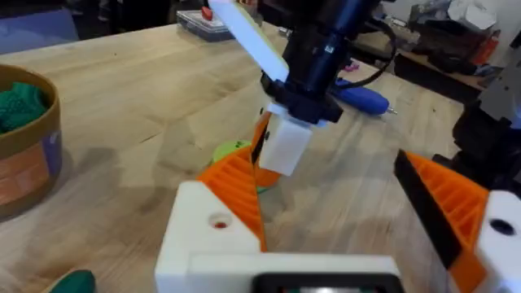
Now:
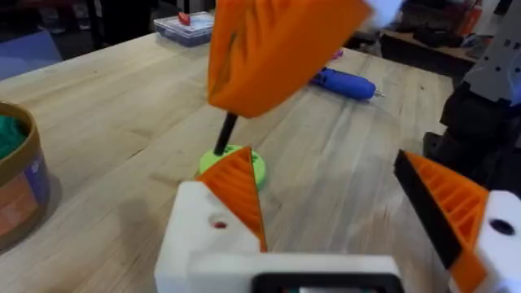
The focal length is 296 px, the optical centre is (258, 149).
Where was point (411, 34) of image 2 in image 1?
[426, 57]
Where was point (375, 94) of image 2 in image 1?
[388, 110]
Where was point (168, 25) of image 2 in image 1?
[190, 18]
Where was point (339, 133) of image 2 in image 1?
[348, 144]
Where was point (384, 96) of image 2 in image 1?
[396, 113]
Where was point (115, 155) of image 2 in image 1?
[127, 138]
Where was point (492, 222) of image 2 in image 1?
on the gripper
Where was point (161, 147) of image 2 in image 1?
[173, 136]
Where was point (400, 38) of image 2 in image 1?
[415, 60]
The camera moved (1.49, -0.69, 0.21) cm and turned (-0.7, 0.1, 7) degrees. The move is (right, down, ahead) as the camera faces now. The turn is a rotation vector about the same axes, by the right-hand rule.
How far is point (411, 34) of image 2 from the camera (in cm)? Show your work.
Match in image 1: (426, 57)
Lens distortion: small
With the camera's turn undone = (426, 57) rotated by (0.7, -0.1, -7) degrees = (413, 33)
Disparity in x = 413 - 411 = 2 px, too small to triangulate
Estimated depth: about 169.3 cm
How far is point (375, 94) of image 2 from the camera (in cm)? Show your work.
Match in image 1: (388, 110)
Lens distortion: small
With the camera's turn undone = (388, 110) rotated by (0.7, -0.1, -7) degrees = (382, 91)
Disparity in x = 382 - 375 = 7 px, too small to triangulate
Estimated depth: about 68.2 cm
